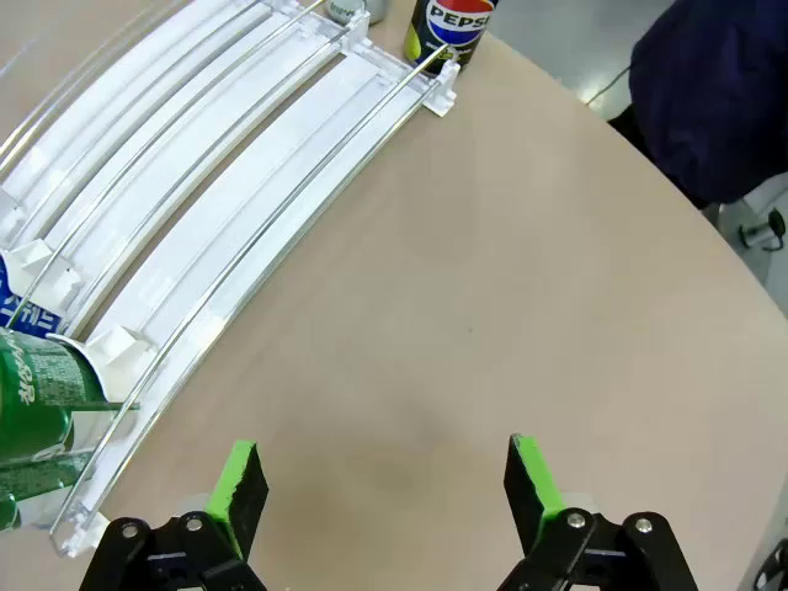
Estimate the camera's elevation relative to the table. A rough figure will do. About 25 cm.
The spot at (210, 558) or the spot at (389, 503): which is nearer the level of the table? The spot at (389, 503).
